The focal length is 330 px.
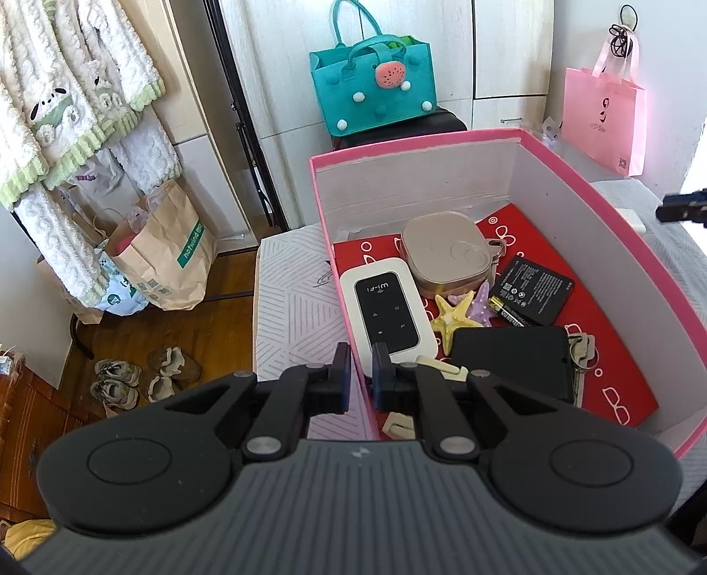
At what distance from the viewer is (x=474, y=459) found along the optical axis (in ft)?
0.178

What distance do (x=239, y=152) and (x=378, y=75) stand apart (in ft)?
2.208

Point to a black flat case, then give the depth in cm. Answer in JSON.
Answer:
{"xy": [513, 358], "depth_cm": 20.2}

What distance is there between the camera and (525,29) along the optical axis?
76.5 cm

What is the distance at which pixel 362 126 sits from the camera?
76.7 cm

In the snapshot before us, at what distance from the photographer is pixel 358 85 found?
67.6cm

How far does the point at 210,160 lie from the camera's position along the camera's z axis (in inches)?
39.48

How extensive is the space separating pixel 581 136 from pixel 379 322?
0.987m

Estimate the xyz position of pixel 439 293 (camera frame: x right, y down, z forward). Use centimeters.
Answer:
(6.5, 1.7, 26.0)

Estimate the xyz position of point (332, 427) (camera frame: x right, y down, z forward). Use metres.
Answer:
(-0.017, 0.104, 0.205)

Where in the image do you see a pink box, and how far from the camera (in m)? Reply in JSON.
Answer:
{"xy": [641, 248], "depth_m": 0.161}

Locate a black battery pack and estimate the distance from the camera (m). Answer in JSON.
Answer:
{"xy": [530, 290], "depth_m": 0.243}

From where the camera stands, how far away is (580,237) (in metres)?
0.226

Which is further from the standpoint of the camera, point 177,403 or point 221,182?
point 221,182

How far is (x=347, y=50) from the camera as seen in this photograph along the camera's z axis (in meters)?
0.712

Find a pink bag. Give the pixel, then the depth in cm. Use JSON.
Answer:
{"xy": [606, 115], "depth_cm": 66.3}

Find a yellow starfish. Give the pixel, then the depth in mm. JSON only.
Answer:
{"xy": [451, 316], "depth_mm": 245}

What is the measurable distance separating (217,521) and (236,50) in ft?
3.112

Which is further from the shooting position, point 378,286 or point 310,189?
point 310,189

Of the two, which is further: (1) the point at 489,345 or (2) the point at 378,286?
(2) the point at 378,286

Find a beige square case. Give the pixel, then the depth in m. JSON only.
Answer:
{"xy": [446, 254], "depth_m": 0.265}

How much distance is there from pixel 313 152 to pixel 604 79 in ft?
3.052

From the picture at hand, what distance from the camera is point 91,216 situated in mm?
1002
